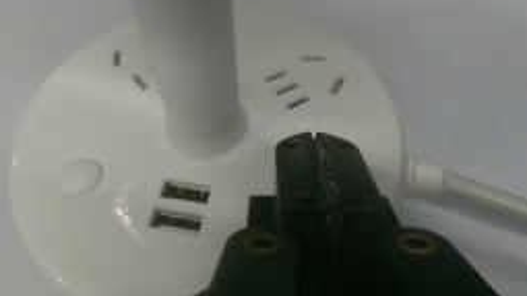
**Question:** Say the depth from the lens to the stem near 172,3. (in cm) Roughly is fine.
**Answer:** 9

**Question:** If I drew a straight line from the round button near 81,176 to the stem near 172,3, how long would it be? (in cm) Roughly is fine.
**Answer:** 6

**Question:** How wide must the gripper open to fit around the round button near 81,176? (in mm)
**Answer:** 12

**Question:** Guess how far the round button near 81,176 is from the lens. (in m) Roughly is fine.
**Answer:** 0.13

